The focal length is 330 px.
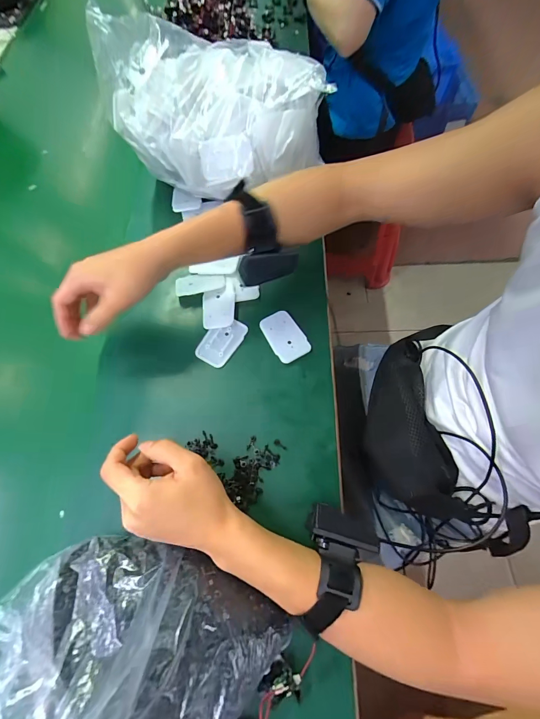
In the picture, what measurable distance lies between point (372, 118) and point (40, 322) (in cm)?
125.6

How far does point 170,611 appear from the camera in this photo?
272 millimetres

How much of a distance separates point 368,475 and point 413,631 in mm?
224

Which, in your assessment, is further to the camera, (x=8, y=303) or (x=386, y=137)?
(x=8, y=303)

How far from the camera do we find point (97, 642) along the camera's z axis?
261 millimetres

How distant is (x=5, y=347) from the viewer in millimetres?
1180

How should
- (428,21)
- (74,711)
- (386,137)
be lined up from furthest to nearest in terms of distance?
(386,137)
(428,21)
(74,711)

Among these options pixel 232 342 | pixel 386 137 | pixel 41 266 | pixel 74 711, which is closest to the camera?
pixel 74 711

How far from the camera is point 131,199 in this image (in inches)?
37.70

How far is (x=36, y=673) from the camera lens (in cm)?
24.5

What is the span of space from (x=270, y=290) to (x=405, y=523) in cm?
38.5

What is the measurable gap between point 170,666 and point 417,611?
0.650 feet

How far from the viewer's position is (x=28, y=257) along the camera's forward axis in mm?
1044

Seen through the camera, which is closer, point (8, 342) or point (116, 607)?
point (116, 607)

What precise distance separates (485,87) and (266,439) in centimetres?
150.3

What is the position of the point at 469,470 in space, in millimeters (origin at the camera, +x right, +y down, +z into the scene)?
(257, 143, 423)

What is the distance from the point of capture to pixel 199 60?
39.0 cm

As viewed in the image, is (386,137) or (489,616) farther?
(386,137)

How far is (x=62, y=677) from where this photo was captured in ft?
0.812

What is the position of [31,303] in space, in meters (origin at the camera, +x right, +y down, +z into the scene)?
(-0.845, -0.198, 1.161)

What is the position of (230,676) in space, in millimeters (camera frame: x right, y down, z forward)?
(-31, 250, 259)

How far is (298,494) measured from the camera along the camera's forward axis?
1.182ft

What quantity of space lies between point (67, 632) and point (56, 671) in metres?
0.023
